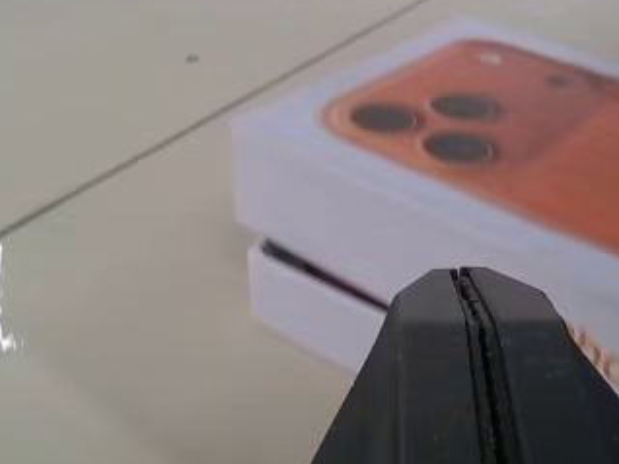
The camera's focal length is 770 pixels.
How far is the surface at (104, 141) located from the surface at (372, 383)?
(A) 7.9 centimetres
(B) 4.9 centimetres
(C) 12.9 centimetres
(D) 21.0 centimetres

(D) 21.0 centimetres

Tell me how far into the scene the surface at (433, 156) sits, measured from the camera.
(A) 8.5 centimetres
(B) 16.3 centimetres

(B) 16.3 centimetres

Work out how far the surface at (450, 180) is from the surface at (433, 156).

1.0 centimetres

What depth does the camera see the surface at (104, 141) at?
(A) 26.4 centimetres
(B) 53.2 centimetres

(A) 26.4 centimetres

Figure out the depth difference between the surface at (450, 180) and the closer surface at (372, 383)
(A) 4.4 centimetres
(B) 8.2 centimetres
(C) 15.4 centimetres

(B) 8.2 centimetres

